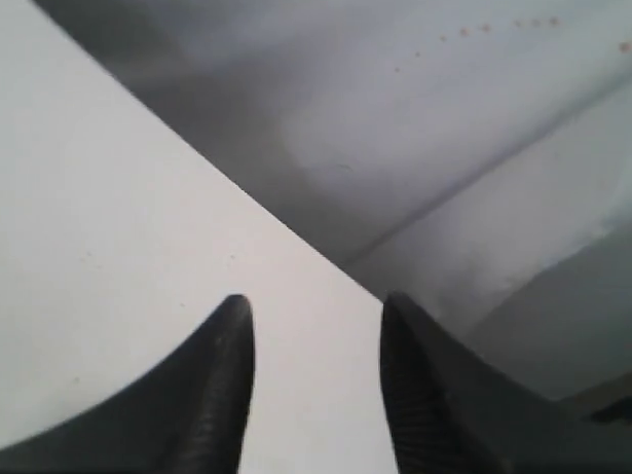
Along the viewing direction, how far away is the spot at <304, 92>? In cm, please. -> Maybe 70.7 cm.
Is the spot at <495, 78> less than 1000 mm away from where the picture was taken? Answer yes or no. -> yes
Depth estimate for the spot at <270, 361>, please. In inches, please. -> 18.7 in, roughly.
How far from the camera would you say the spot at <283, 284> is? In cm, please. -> About 53.4 cm.
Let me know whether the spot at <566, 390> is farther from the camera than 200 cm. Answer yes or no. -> no
